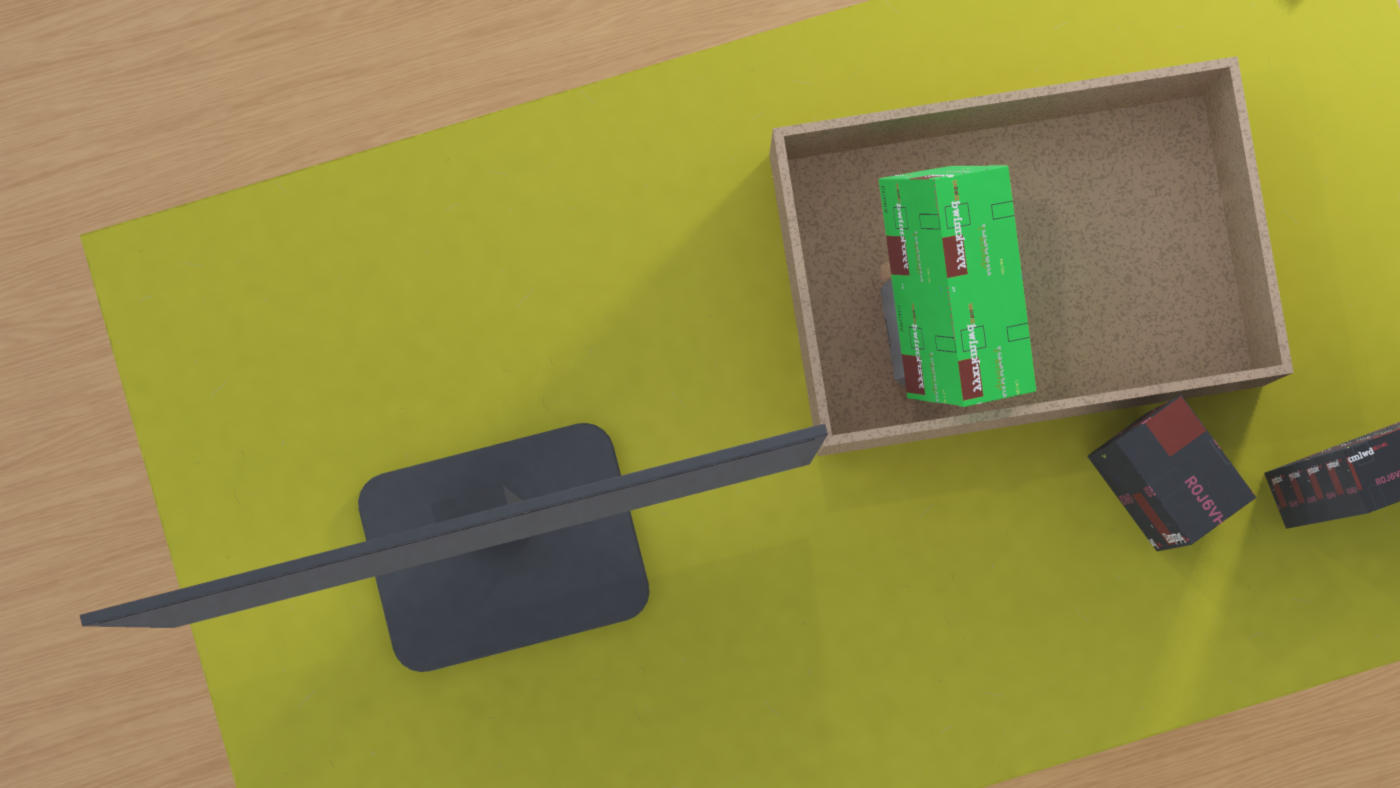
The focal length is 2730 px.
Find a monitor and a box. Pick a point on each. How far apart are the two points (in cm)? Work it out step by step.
Monitor: pixel (496, 578), depth ≈ 228.1 cm
Box: pixel (1171, 476), depth ≈ 213.3 cm
Gap in the image plane ≈ 54.5 cm
Depth gap = 228.1 - 213.3 = 14.8 cm
Distance = sqrt(gap in the image plane^2 + depth gap^2) = sqrt(54.5^2 + 14.8^2) = 56.5 cm
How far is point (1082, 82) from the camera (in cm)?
220.6
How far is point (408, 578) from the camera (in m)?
2.281
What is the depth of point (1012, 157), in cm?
231.9
